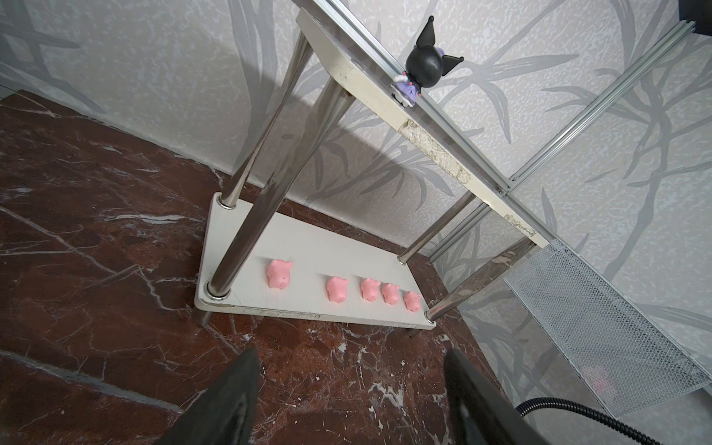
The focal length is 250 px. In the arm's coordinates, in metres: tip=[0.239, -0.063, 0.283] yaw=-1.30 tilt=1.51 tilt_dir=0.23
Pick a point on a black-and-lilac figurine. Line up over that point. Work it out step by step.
Black-and-lilac figurine: at (428, 63)
Where the gripper would land: below the picture
Gap right in the picture ≈ 0.003 m
Gap up in the picture ≈ 0.218 m
Picture right, in the arm's axes = (cos(yaw), sin(yaw)) = (cos(-1.30), sin(-1.30)) = (0.267, -0.964)
Picture up, in the arm's axes = (-sin(yaw), cos(yaw)) = (0.964, 0.267)
Move = gap right × picture right + gap up × picture up = 0.003 × (0.267, -0.964) + 0.218 × (0.964, 0.267) = (0.211, 0.055) m
Target = tip + move = (0.239, -0.063) + (0.211, 0.055) = (0.450, -0.008) m
Length of the move = √(0.211² + 0.055²) = 0.218 m
Lined up already (within 0.02 m)? 0.218 ≥ 0.02, so no
